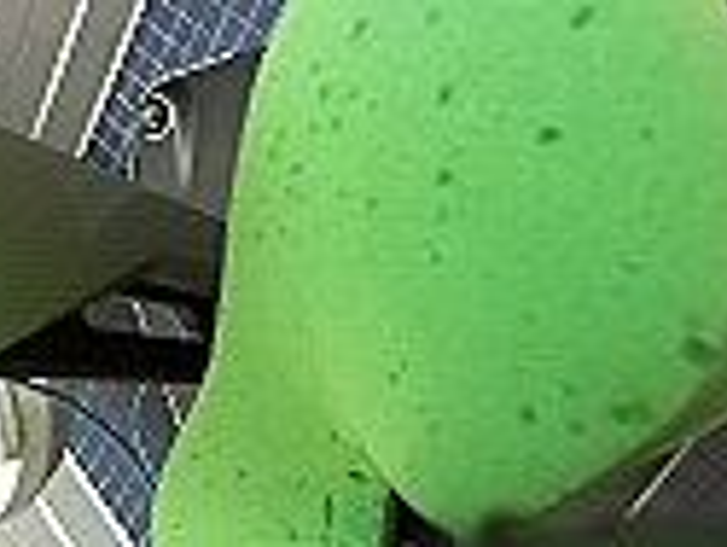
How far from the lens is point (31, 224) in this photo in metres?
0.144

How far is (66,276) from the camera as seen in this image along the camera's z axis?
15.8 centimetres

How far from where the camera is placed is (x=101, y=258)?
170 millimetres

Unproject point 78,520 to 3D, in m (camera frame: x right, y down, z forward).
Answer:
(-0.623, 0.541, 1.072)

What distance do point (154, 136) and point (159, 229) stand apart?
1.512 ft

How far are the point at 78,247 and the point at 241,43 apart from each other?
0.623 metres

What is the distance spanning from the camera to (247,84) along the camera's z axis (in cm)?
54.8

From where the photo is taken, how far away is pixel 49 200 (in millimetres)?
151

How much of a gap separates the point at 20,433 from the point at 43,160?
569 millimetres

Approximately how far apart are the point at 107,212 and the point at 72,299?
0.032 meters

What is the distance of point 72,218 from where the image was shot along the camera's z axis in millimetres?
158

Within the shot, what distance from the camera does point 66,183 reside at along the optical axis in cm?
15.9

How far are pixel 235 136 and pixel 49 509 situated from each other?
1.009 meters

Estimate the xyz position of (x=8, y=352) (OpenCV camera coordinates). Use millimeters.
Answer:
(-113, 25, 156)

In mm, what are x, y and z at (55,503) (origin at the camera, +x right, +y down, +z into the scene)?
(-684, 510, 1086)

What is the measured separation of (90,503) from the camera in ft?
3.637

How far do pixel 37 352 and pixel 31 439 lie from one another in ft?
1.780

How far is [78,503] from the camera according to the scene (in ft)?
3.612
